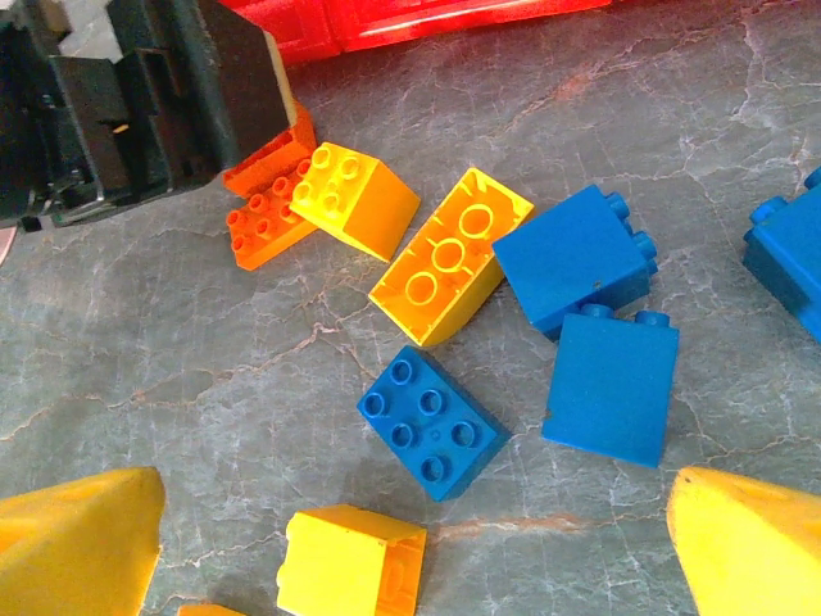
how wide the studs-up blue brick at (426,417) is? 1.3in.
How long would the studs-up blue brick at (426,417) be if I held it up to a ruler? 2.0in.
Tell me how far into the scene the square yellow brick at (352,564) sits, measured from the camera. 6.4in.
